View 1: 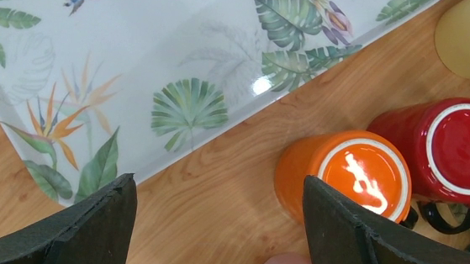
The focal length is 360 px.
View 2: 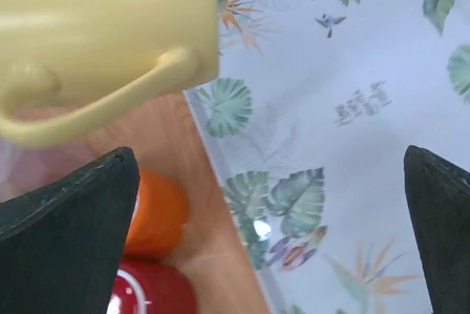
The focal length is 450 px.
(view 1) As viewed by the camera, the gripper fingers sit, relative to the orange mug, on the left.
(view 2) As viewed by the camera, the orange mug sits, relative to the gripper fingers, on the left.
